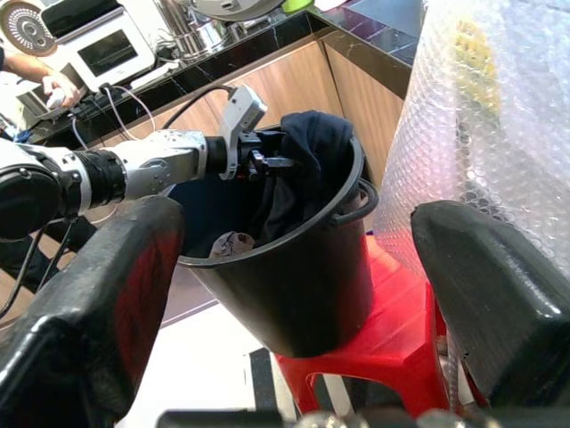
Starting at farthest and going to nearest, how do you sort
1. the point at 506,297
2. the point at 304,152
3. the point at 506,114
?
1. the point at 304,152
2. the point at 506,114
3. the point at 506,297

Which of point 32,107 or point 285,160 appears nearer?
point 285,160

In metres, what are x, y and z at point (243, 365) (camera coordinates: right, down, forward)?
(-0.113, 0.435, 0.997)

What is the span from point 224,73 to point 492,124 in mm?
1053

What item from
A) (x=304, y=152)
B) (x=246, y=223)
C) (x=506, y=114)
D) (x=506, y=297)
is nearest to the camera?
(x=506, y=297)

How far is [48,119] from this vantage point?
1.25 m

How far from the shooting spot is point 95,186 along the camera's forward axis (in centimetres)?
32.1

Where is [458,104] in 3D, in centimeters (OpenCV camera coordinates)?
(13.6, -8.1, 27.9)

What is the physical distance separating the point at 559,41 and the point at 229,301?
380 millimetres

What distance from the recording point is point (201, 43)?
1176mm

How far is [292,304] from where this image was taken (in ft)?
1.43

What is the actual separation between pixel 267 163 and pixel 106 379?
1.250 ft

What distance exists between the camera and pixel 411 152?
357mm

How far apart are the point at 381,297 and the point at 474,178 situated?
29.3cm

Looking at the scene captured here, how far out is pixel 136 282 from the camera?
0.218 ft

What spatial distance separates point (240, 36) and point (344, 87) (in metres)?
0.38

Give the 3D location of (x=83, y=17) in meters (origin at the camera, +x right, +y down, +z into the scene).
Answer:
(-0.591, -0.561, 1.057)

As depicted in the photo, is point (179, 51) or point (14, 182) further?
point (179, 51)

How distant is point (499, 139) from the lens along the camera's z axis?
258mm

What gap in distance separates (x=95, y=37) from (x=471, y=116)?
118.0cm

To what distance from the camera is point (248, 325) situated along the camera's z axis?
48.9 centimetres

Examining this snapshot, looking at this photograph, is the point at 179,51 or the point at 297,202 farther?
the point at 179,51

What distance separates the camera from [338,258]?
0.41 metres
